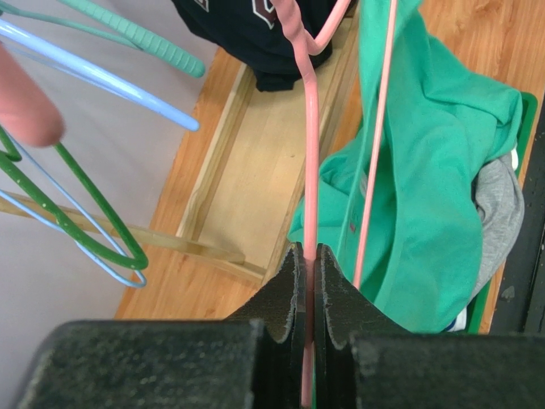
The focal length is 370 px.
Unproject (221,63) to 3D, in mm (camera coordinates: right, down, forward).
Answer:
(-119, -334, 893)

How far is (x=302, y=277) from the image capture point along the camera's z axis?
0.106 metres

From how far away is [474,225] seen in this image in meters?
0.360

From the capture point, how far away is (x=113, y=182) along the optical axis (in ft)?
2.537

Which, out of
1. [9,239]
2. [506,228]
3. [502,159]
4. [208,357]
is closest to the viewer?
[208,357]

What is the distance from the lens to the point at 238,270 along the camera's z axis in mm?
650

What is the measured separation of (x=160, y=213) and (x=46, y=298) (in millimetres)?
262

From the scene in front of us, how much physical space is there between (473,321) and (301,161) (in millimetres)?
401

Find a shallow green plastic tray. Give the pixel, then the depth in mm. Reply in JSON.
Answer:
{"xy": [528, 109], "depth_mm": 470}

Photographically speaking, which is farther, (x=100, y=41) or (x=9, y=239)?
(x=100, y=41)

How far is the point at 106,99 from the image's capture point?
2.379ft

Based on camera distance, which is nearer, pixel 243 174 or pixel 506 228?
pixel 506 228

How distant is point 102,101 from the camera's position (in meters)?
0.721

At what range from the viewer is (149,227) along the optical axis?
33.93 inches

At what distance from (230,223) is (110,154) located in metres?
0.269

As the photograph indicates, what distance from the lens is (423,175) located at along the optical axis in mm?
385

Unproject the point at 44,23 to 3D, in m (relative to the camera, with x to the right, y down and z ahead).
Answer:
(-0.358, -0.287, 0.625)

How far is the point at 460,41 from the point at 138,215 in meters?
0.726
